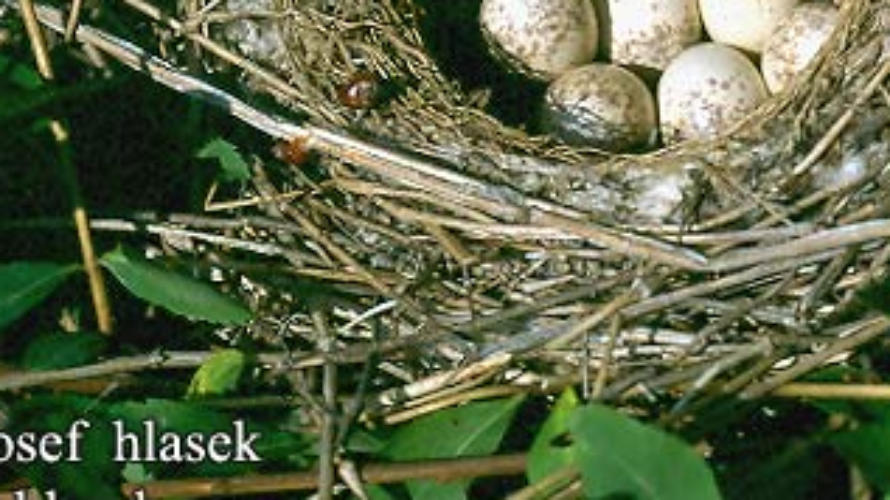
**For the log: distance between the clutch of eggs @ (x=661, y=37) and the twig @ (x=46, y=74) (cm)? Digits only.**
12.0

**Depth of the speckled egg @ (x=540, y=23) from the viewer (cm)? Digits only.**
41.0

